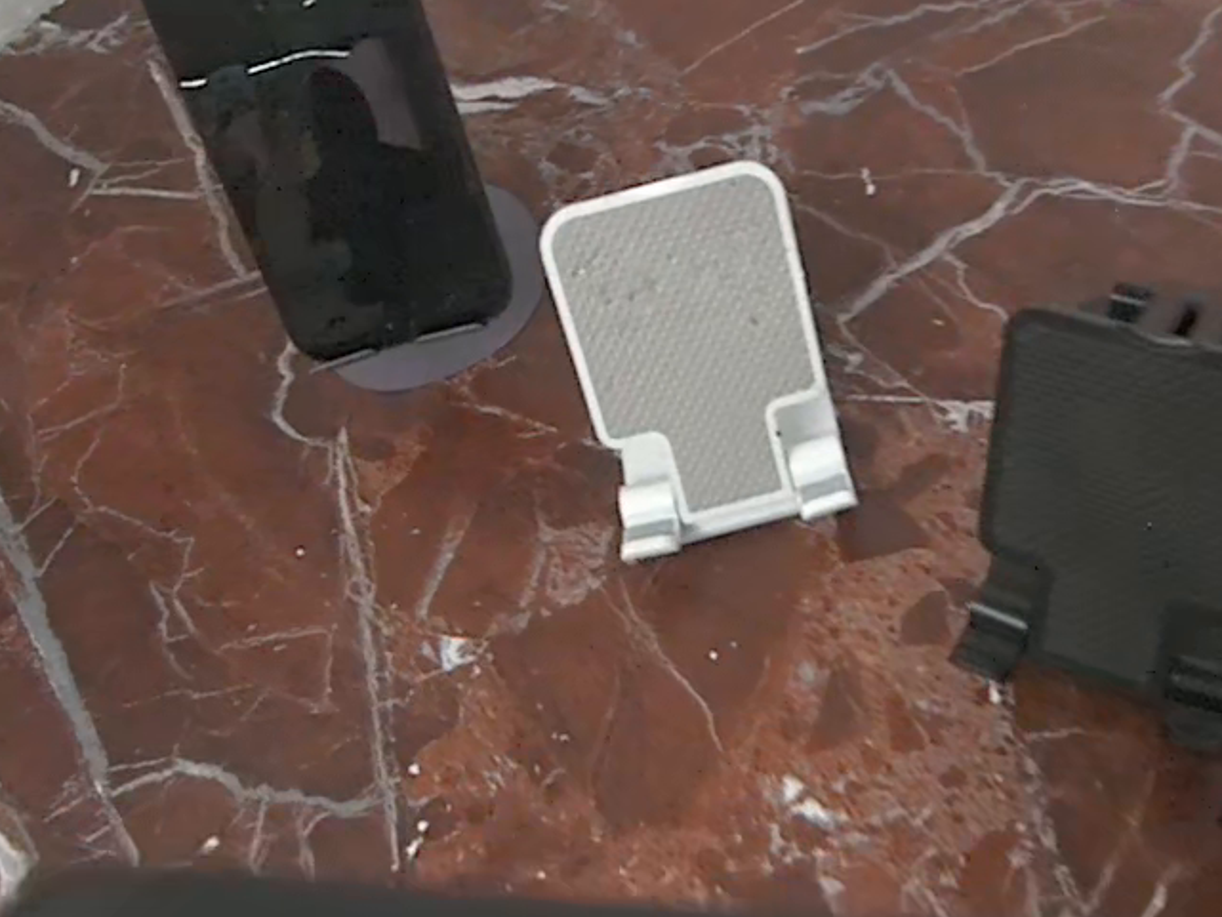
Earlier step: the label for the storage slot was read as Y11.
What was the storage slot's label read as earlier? The storage slot's label was read as Y11.
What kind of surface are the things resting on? They are on a reddish-brown, marble-like surface with pale veins.
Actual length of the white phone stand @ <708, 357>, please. Roughly 10.1 cm.
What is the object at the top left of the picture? It is a black phone with a shiny, reflective screen.
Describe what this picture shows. A dark phone propped on a stand with a rounded base, an empty white stand with a grey textured pad, and a black stand partly out of frame sit on a veined reddish-brown surface.
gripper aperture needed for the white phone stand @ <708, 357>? Roughly 6.6 cm.
